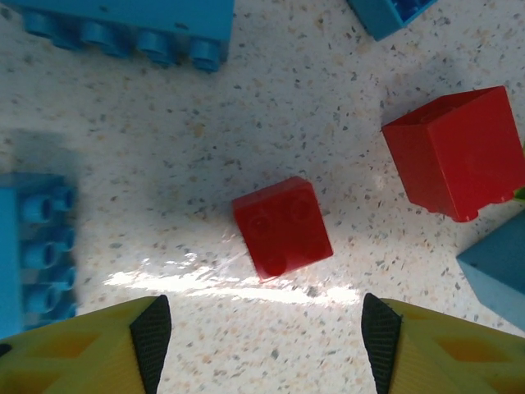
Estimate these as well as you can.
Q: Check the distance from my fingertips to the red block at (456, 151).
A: Approximately 85mm.
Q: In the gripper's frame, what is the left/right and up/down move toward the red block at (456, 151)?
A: 66mm to the right / 36mm up.
